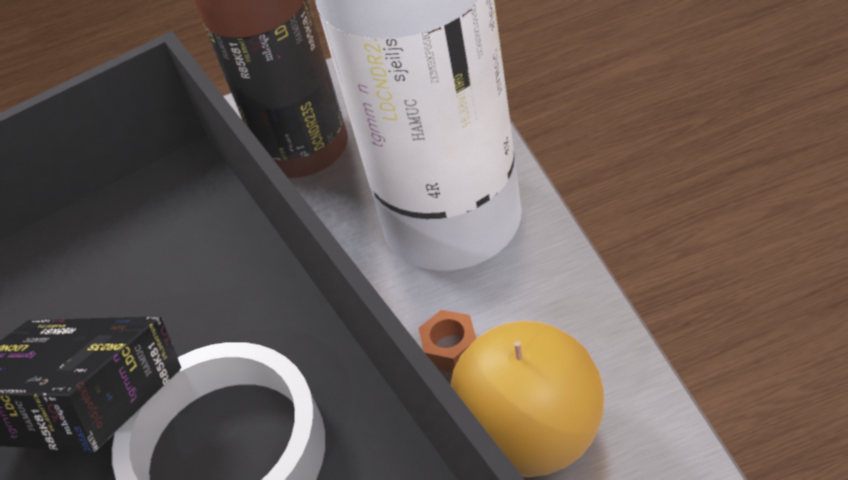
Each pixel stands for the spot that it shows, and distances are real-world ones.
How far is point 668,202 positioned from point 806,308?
0.297 meters

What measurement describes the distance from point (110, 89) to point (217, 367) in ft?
0.611

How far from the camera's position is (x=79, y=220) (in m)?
0.580

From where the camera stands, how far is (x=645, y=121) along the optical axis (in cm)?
182.2

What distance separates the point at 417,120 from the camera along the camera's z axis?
0.436 metres

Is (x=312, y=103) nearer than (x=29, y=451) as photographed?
No

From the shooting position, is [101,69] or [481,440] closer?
[481,440]

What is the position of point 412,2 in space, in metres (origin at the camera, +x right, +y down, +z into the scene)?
(-0.005, -0.093, 0.390)

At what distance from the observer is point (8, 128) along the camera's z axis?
1.773 feet

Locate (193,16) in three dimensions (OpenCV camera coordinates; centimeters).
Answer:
(-53.1, -51.5, 228.6)

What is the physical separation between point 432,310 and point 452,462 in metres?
0.098

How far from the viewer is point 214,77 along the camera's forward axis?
2122 millimetres

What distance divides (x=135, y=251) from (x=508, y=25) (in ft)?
5.315

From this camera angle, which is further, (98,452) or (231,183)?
(231,183)

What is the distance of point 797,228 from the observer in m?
1.605

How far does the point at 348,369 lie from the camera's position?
0.480m

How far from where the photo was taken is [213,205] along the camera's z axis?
0.570 meters
